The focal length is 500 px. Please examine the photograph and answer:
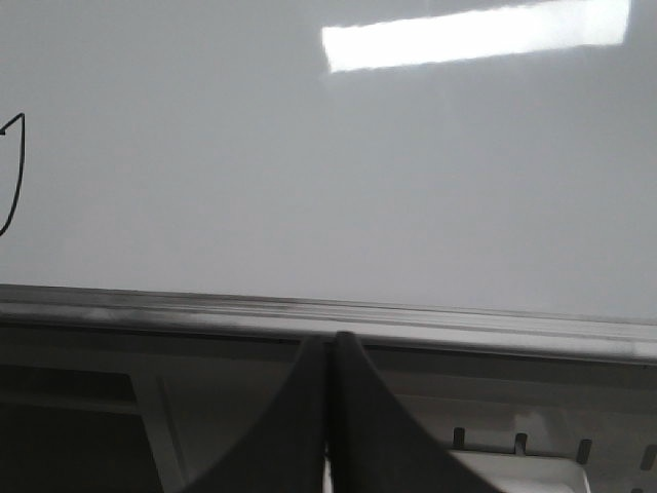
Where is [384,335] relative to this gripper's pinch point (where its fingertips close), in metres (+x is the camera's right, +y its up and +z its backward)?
(0.026, -0.019, -0.141)

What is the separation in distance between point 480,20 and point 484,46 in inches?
0.55

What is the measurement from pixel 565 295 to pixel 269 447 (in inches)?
8.56

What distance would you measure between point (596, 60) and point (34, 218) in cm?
33.0

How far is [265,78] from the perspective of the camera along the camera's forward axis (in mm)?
292

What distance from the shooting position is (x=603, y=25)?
25.4 centimetres

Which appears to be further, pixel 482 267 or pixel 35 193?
pixel 35 193

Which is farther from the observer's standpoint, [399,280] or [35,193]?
[35,193]

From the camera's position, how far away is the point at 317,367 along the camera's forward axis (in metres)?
0.096

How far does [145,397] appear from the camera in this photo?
366mm

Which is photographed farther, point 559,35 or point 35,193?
point 35,193

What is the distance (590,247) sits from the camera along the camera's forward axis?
0.251 meters

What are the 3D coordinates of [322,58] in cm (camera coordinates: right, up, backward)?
(-0.6, 10.1, -28.7)

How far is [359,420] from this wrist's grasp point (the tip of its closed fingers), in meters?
0.039

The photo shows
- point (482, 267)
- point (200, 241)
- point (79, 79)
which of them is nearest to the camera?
point (482, 267)

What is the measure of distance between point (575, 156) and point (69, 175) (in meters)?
0.288

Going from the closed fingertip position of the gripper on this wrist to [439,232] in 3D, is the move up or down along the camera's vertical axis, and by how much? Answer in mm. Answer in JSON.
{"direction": "up", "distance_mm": 33}

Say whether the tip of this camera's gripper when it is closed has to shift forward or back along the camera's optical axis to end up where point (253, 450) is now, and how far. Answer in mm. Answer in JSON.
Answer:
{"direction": "back", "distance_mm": 47}

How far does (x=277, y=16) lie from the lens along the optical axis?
11.64 inches

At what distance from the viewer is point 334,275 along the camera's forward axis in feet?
0.889

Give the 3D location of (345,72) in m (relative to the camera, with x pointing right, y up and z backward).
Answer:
(0.007, 0.092, -0.283)

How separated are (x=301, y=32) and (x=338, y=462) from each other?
254 mm

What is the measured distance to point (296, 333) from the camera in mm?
267

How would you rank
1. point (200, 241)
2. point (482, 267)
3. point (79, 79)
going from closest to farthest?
point (482, 267)
point (200, 241)
point (79, 79)

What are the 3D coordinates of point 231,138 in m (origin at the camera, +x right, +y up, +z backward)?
(-0.059, 0.056, -0.292)

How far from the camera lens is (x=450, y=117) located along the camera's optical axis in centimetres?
26.9

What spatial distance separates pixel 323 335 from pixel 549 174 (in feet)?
0.468
